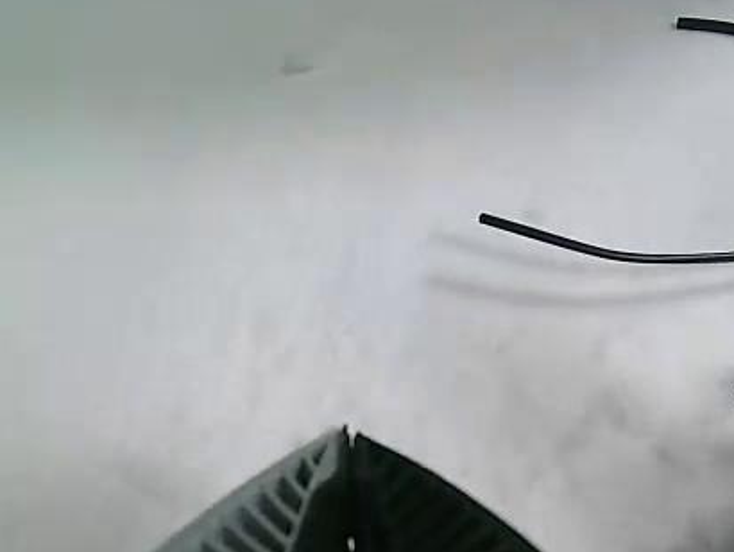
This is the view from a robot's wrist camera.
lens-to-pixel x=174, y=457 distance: 22.0 centimetres
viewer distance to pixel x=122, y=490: 21.5 centimetres
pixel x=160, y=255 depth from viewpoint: 25.9 centimetres
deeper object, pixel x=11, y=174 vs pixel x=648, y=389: Pixel x=11, y=174
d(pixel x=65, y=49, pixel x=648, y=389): 24.5 centimetres
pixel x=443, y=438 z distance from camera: 22.1 centimetres
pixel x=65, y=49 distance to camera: 31.7 centimetres
